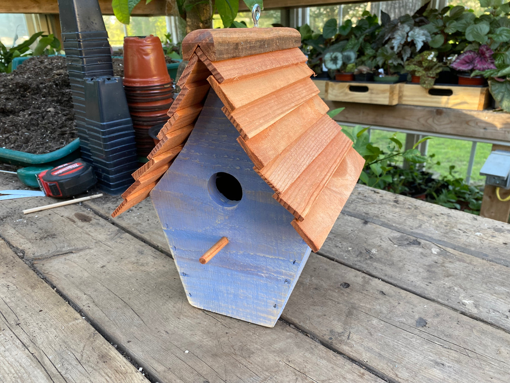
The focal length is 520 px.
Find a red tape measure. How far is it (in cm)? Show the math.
Location: (67, 179)
Opposite edges: (39, 185), (95, 174)
Size in the image = sqrt((95 - 39)^2 + (185 - 174)^2) = 57 px
True size: about 7.6 cm
Depth = focal length * true size / size in the image = 520 * 7.6 / 57 = 69.3 cm
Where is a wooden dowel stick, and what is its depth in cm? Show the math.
Location: (60, 204)
Opposite edges: (23, 212), (101, 195)
Size in the image = sqrt((101 - 23)^2 + (212 - 195)^2) = 80 px
True size: about 10.5 cm
Depth = focal length * true size / size in the image = 520 * 10.5 / 80 = 68.2 cm
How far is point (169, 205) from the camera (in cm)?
48.5
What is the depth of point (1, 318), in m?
0.49
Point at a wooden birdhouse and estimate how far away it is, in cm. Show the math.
Location: (247, 171)
Opposite edges: (238, 318), (253, 30)
Size in the image = sqrt((253 - 238)^2 + (318 - 30)^2) = 288 px
True size: about 25.3 cm
Depth = focal length * true size / size in the image = 520 * 25.3 / 288 = 45.7 cm
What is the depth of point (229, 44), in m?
0.40
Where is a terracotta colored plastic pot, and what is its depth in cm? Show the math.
Location: (144, 62)
Opposite edges: (137, 36), (151, 85)
Size in the image = sqrt((151 - 137)^2 + (85 - 36)^2) = 51 px
True size: about 7.0 cm
Depth = focal length * true size / size in the image = 520 * 7.0 / 51 = 71.4 cm
